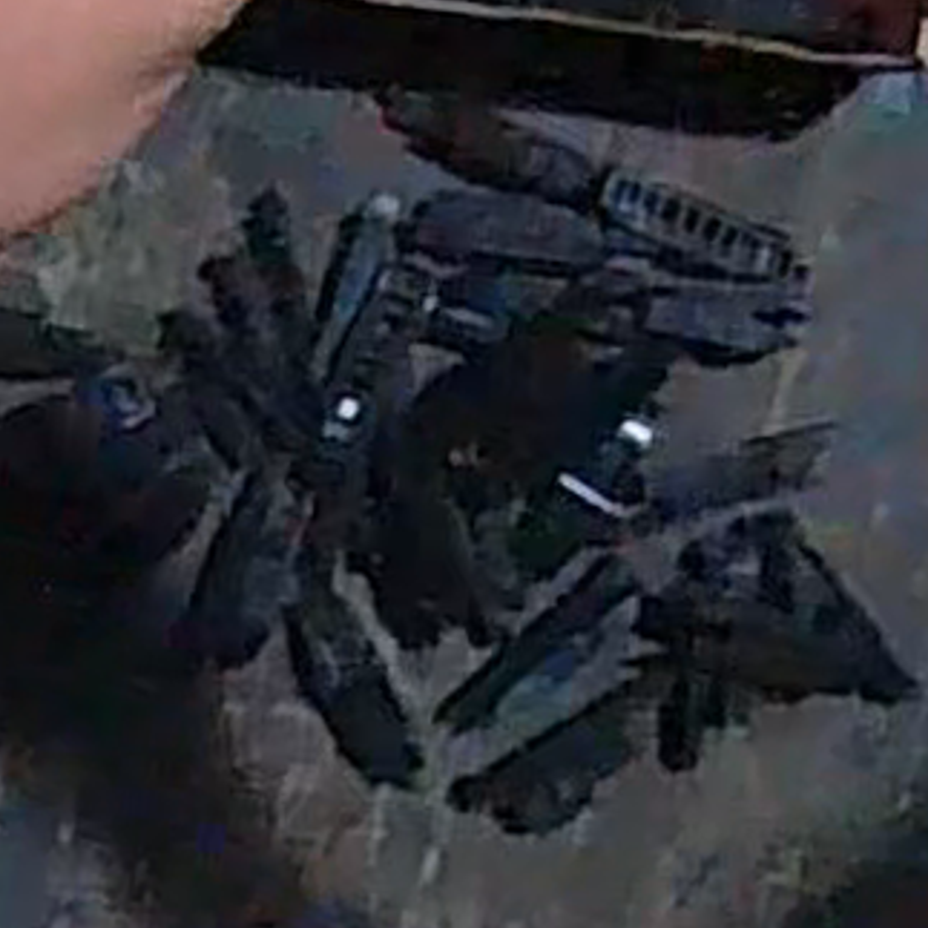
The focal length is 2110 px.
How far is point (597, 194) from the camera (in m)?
0.728
